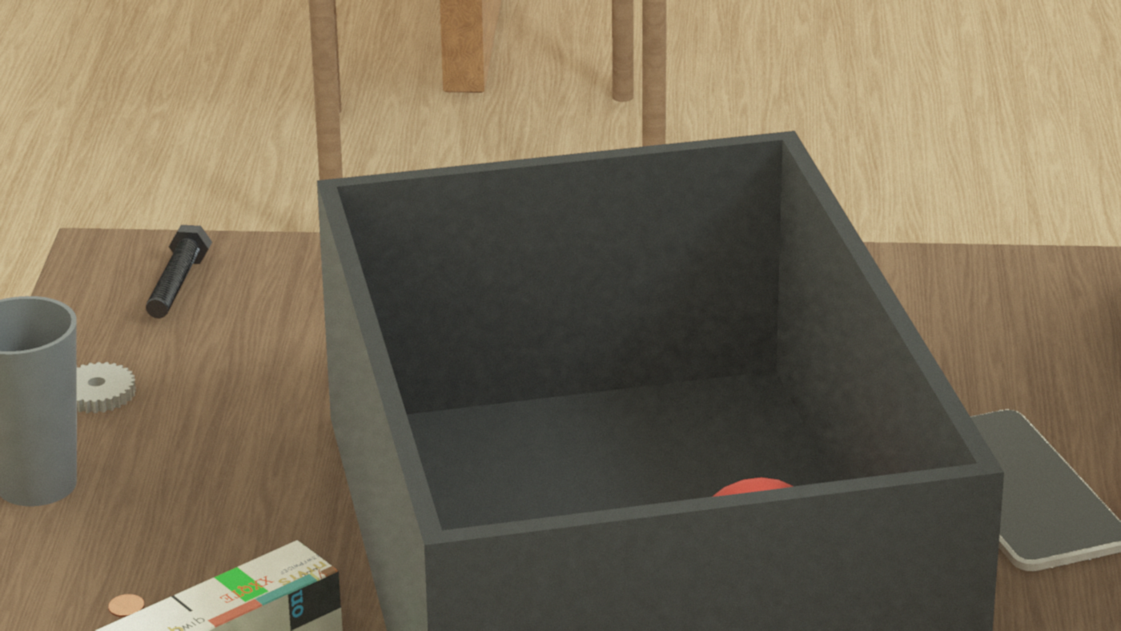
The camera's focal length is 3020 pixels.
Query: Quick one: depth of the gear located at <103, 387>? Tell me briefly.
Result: 1.94m.
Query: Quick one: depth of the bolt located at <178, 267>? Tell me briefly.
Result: Roughly 2.05m.
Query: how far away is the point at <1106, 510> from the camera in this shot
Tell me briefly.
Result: About 1.80m.
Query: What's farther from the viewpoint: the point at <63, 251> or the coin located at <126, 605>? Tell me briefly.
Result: the point at <63, 251>
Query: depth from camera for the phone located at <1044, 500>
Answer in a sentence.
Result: Its depth is about 1.81m.
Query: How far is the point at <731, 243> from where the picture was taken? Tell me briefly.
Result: Around 1.90m.
